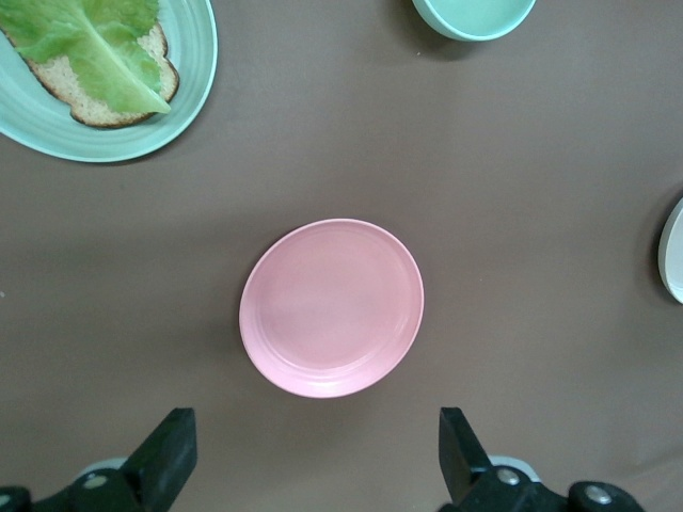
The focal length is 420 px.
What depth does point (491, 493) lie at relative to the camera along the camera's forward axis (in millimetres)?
97

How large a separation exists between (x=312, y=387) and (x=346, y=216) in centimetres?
19.1

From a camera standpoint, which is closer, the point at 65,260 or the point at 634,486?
the point at 65,260

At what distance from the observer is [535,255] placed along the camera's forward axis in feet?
1.696

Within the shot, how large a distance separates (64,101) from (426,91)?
1.070 ft

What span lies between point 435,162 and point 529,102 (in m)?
0.132

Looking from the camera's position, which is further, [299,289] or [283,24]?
[299,289]

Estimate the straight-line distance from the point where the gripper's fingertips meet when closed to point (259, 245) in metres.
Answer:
0.273

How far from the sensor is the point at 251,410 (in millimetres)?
456

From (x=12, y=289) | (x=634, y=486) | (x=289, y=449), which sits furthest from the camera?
(x=634, y=486)

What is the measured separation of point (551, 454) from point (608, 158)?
0.433 m

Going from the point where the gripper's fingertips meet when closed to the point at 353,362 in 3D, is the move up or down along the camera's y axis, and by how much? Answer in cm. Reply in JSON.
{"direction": "down", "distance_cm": 5.5}

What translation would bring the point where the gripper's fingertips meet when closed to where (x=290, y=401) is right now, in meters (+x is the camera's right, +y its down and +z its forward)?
(-0.051, 0.098, 0.304)

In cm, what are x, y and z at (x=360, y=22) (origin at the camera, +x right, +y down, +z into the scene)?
(1.4, -22.6, 39.0)

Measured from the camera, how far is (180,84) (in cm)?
35.5

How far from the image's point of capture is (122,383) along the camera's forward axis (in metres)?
0.408

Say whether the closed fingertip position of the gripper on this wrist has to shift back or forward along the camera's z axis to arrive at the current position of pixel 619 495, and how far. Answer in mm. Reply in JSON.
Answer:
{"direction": "back", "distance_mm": 71}

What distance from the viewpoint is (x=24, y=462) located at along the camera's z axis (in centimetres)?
39.8

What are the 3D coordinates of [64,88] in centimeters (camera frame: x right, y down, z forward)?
(-22.0, -13.6, 32.1)

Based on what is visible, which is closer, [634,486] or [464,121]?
[464,121]

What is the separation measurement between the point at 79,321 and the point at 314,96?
306 millimetres

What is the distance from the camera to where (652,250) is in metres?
0.573

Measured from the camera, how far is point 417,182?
44.8 cm

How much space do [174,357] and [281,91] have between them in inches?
11.12

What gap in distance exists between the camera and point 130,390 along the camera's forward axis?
411 millimetres

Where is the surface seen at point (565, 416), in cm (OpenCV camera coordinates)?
(32.4, 23.0, 60.4)

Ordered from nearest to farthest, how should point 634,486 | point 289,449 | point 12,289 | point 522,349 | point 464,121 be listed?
point 12,289
point 464,121
point 289,449
point 522,349
point 634,486
